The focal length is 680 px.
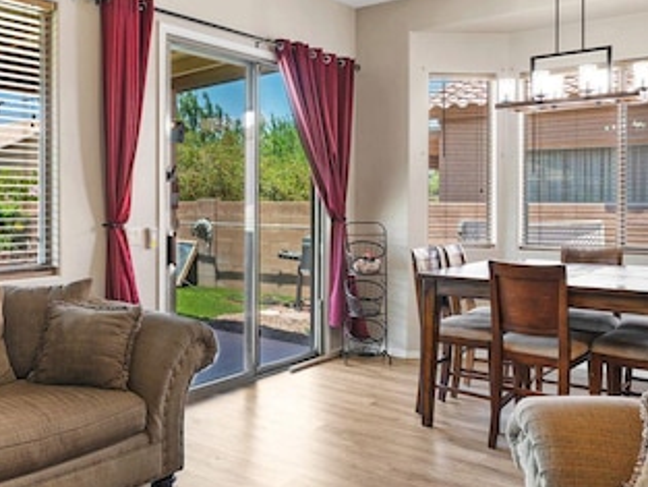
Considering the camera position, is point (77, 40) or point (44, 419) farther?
point (77, 40)

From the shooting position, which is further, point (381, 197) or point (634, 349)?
point (381, 197)

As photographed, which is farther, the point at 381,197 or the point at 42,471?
the point at 381,197

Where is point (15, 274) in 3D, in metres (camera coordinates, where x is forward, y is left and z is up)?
(3.34, 1.61, -0.16)

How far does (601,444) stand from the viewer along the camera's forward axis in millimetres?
1799

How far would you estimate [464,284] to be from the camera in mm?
3978

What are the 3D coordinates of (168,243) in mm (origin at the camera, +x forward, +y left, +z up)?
(4212, 997, 2)

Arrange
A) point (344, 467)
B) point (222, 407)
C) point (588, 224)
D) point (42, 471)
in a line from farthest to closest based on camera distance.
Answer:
point (588, 224) > point (222, 407) > point (344, 467) > point (42, 471)

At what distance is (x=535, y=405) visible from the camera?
1.93 metres

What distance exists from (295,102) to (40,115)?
2.17 m

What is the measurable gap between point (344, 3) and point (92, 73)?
9.28 feet

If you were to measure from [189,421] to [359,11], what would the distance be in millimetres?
3842

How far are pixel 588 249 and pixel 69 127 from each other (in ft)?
12.2

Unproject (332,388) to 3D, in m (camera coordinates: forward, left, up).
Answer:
(4.79, -0.03, -0.99)

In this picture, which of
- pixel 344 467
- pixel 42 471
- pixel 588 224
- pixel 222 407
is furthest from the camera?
pixel 588 224

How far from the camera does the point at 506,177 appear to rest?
19.6 ft

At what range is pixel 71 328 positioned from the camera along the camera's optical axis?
9.29 ft

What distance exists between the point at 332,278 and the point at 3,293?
309 centimetres

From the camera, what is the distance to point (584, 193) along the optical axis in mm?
5753

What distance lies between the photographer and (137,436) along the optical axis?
2783 millimetres

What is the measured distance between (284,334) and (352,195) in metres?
1.43

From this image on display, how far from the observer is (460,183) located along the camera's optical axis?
5967 mm

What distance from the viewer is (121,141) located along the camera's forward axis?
12.1ft
